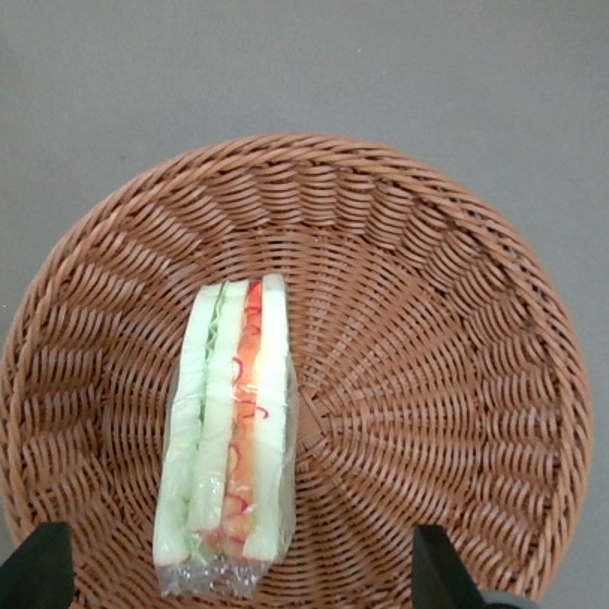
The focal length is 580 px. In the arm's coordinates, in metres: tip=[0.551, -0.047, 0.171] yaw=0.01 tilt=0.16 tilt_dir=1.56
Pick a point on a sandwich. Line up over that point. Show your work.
Sandwich: pixel (231, 446)
Where the gripper would land: (257, 481)
Error right in the image ≈ -0.011 m
Error up in the image ≈ 0.012 m
Image right, in the arm's axes = (cos(yaw), sin(yaw)) = (cos(0.01), sin(0.01)) = (1.000, 0.010)
Image up, in the arm's axes = (-sin(yaw), cos(yaw)) = (-0.010, 1.000)
Move = error right × image right + error up × image up = -0.011 × (1.000, 0.010) + 0.012 × (-0.010, 1.000) = (-0.011, 0.012) m
Goal = tip + move = (0.551, -0.047) + (-0.011, 0.012) = (0.540, -0.035) m
Length of the move = √((-0.011)² + 0.012²) = 0.016 m
Lined up already (within 0.02 m)? 0.016 < 0.02, so yes
